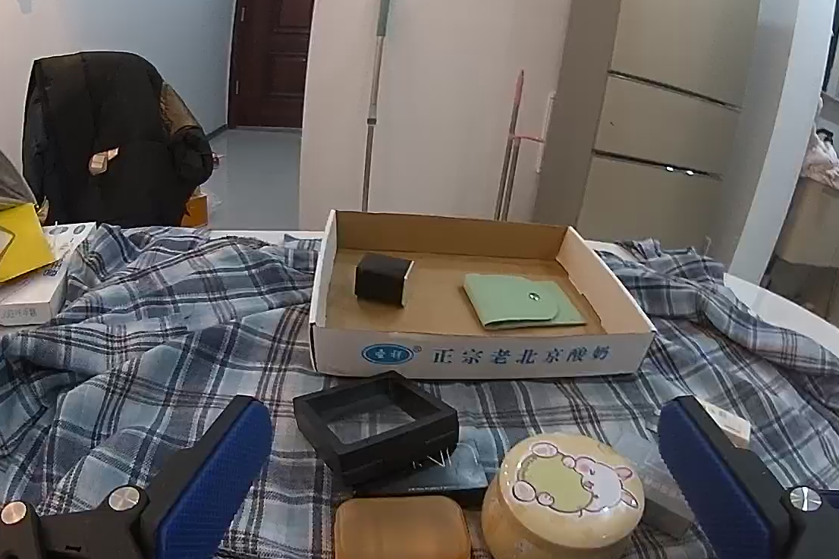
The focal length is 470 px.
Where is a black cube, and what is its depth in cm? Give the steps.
Position in the image: (384, 277)
Opposite edges: (355, 273), (404, 284)
Size in the image = sqrt((404 - 355)^2 + (284 - 273)^2) = 50 px
Real size: about 4.0 cm
Distance from the camera = focal length * real size / size in the image = 470 * 4.0 / 50 = 37.6 cm
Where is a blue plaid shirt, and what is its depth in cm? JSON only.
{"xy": [86, 358], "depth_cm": 21.1}
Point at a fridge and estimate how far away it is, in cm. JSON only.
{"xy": [671, 54], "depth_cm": 121.6}
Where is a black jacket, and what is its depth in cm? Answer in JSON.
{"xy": [102, 130], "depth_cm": 103.6}
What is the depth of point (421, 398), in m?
0.251
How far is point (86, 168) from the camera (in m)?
1.038
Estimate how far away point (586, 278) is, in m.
0.429
